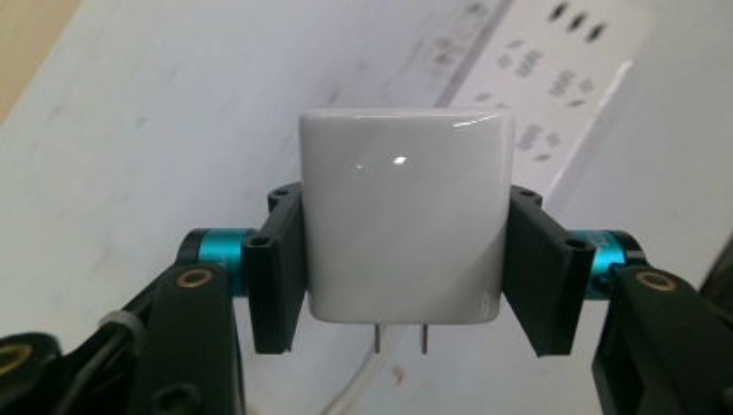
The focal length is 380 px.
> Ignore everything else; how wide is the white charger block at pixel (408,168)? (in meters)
The white charger block at pixel (408,168) has a width of 0.049m.
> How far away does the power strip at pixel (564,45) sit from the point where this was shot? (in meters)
The camera sees the power strip at pixel (564,45) at a depth of 0.249m.
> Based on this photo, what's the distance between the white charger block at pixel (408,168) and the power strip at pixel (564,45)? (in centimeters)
The white charger block at pixel (408,168) and the power strip at pixel (564,45) are 22.5cm apart.
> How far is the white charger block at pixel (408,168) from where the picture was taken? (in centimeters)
From where the picture was taken, the white charger block at pixel (408,168) is about 8.8cm away.
